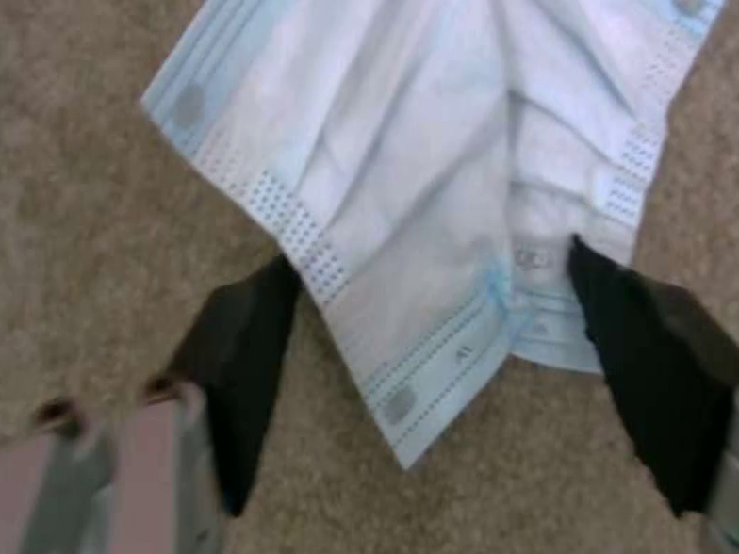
Estimate the camera's range to the spot at x=369, y=384. Give it in centimeters.
Maybe 11.9 centimetres.
Straight-line distance, the spot at x=369, y=384 to the spot at x=449, y=342, in centimeters?
Roughly 2.3 centimetres.
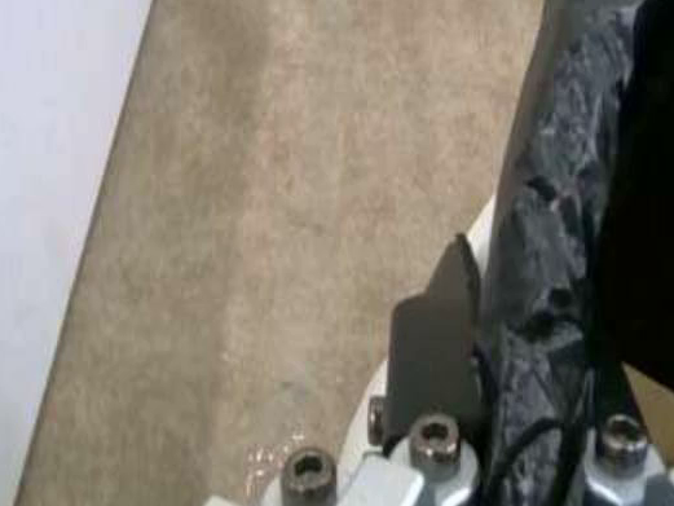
Estimate the camera's range to the spot at x=201, y=240. Give it in centimeters.
Maybe 64.3 centimetres.
Straight-line distance, the spot at x=445, y=139 to the spot at x=201, y=240, in centimeters?
Roughly 27.1 centimetres.
